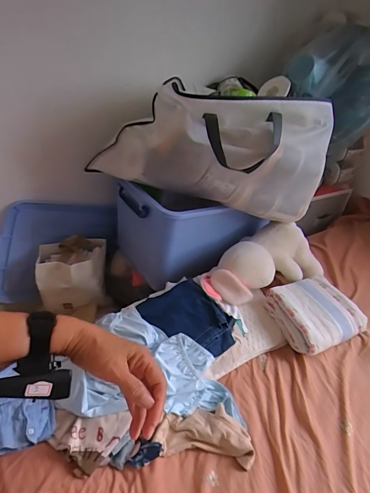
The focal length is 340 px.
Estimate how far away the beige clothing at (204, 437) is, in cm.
70.1
